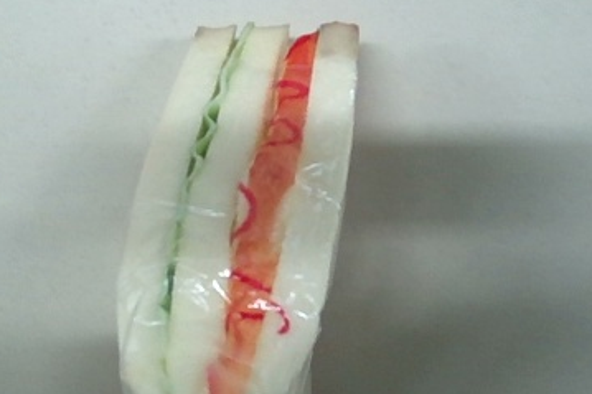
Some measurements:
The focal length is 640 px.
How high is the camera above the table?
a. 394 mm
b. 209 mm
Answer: b
